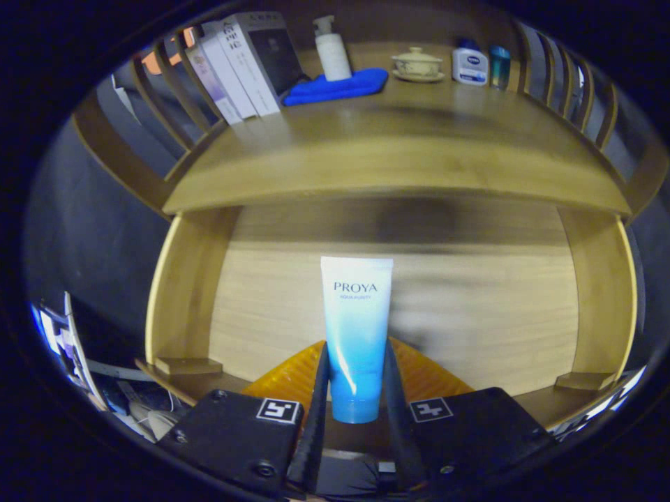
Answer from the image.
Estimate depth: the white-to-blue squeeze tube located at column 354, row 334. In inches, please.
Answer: 4.5 inches.
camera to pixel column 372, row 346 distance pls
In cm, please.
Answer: 11.3 centimetres.
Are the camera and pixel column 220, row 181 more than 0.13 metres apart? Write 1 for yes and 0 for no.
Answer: 1
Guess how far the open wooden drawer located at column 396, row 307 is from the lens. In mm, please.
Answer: 221 millimetres.
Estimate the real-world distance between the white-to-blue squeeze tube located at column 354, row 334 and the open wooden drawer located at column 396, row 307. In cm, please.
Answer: 12.1 centimetres.
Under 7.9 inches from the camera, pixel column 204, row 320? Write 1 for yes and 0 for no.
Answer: 0
